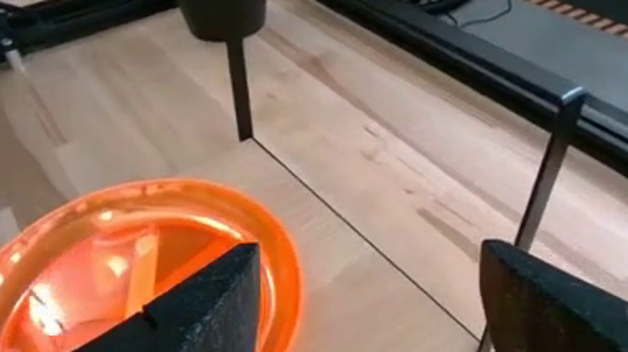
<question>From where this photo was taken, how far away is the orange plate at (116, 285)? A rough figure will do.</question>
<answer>27 centimetres</answer>
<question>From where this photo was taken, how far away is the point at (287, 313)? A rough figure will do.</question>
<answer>24 centimetres</answer>
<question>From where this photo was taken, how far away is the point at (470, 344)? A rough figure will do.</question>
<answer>24 centimetres</answer>
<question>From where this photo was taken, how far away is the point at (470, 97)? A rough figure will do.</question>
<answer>46 centimetres</answer>
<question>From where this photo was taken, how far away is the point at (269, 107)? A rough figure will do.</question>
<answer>46 centimetres</answer>
